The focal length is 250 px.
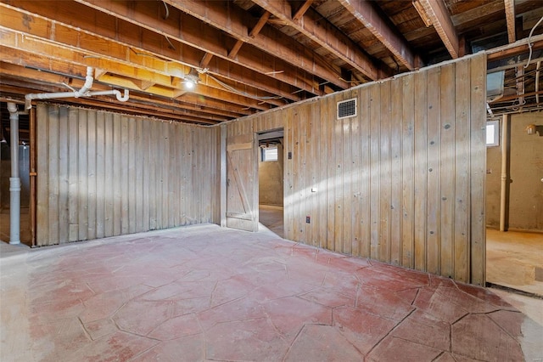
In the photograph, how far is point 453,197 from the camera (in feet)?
8.87

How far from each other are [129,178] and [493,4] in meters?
5.54

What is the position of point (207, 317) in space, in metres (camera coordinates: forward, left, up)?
(1.96, 0.50, -1.06)

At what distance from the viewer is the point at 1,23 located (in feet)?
6.42

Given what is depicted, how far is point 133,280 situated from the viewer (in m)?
2.64

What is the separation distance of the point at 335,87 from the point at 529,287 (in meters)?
3.16

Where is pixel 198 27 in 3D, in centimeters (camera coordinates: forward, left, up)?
(226, 66, 137)

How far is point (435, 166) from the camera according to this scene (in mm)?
2812

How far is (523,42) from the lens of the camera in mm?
2285

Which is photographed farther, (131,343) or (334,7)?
(334,7)

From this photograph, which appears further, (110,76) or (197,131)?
(197,131)

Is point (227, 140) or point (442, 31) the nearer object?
point (442, 31)

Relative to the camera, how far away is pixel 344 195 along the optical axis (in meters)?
3.62

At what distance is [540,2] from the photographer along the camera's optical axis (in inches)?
79.3

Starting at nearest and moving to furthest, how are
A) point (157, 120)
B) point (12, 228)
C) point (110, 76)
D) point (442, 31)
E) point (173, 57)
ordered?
point (442, 31)
point (173, 57)
point (110, 76)
point (12, 228)
point (157, 120)

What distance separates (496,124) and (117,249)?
778 cm

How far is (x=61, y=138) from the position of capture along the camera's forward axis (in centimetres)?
416

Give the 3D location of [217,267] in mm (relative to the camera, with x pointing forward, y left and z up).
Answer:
(3045, 650, -1039)

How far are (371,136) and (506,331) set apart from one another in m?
2.29

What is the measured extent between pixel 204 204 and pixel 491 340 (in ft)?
17.4

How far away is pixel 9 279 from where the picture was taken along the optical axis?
265 centimetres

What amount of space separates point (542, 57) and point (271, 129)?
137 inches

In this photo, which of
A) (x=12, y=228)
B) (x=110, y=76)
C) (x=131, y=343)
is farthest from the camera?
(x=12, y=228)
